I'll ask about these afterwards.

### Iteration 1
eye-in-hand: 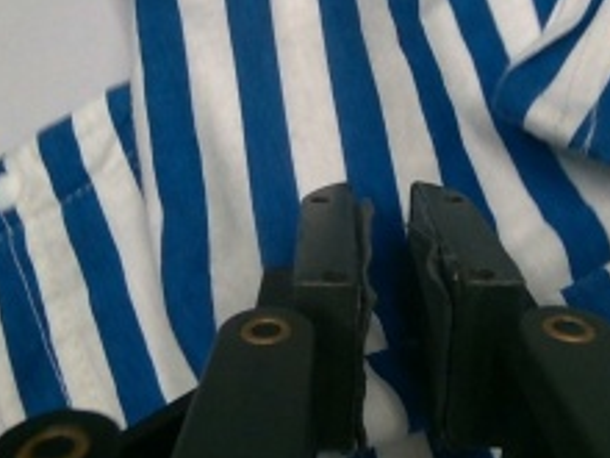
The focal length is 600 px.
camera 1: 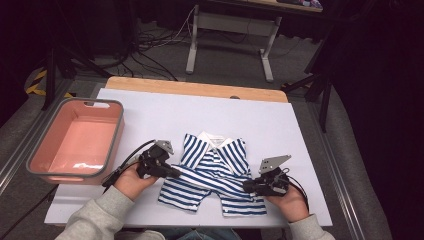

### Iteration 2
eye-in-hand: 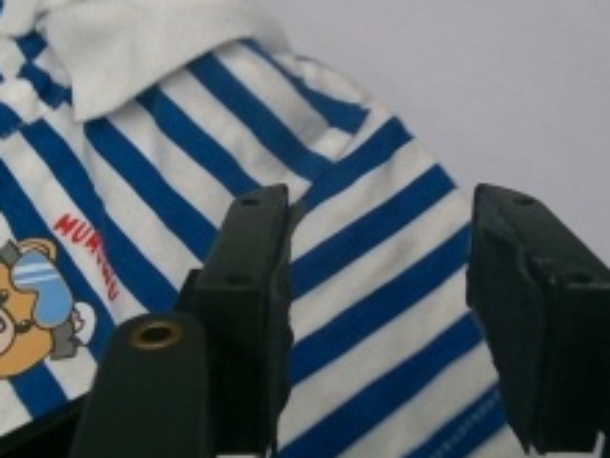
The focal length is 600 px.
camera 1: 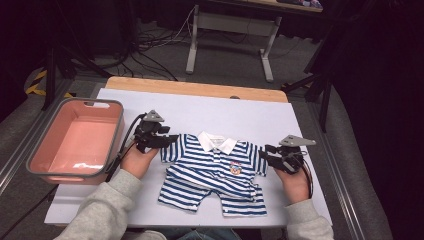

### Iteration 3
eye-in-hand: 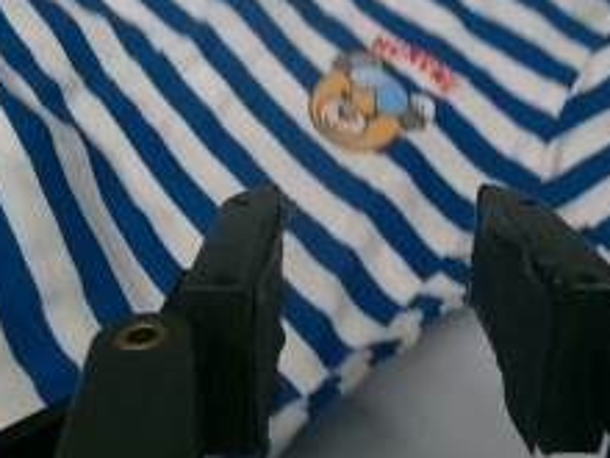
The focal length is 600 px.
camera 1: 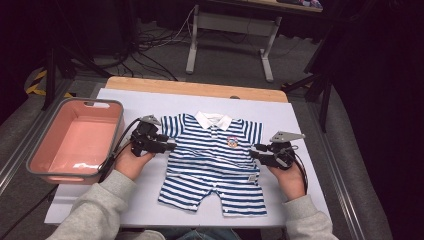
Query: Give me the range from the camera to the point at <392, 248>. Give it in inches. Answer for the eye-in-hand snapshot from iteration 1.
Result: 4.1 inches.
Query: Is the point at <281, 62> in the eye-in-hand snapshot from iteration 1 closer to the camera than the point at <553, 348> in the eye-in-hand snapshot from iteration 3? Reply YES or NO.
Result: NO.
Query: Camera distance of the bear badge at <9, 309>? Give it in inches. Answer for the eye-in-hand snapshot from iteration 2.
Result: 6.5 inches.
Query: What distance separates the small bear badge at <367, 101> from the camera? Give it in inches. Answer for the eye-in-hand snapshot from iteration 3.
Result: 7.4 inches.
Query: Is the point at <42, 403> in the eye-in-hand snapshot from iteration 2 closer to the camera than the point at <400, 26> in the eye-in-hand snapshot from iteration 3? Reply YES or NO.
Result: YES.
